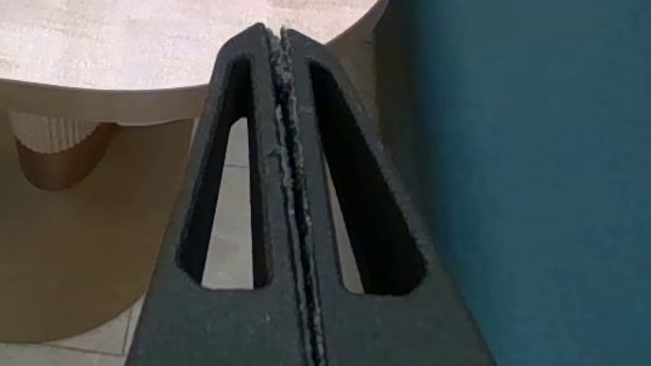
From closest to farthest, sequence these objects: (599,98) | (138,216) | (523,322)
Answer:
1. (523,322)
2. (599,98)
3. (138,216)

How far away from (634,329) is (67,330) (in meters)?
0.662

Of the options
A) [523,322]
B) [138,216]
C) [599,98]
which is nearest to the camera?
[523,322]

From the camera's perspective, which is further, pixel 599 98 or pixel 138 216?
pixel 138 216

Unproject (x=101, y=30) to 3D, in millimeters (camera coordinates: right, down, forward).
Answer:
(-99, -66, 328)

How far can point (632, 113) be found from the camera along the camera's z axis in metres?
0.793

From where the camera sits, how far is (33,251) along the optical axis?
1043 millimetres

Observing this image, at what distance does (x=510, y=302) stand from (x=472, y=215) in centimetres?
8.3

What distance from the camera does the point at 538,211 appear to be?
2.308 ft

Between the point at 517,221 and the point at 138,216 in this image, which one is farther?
the point at 138,216

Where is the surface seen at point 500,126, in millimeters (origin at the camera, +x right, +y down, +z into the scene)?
(158, -55, 757)

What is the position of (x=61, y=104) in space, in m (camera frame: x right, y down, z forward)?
(-0.110, -0.032, 0.312)

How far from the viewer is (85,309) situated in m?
1.010

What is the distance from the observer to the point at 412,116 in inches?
31.77

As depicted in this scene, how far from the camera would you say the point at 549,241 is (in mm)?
687

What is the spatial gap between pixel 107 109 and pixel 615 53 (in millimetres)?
664

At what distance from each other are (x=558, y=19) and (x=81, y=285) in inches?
26.48

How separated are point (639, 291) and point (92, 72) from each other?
1.674 ft

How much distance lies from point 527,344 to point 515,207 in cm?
12.4

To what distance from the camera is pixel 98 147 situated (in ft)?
3.667

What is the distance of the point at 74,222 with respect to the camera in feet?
3.551

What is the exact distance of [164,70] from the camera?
320 millimetres
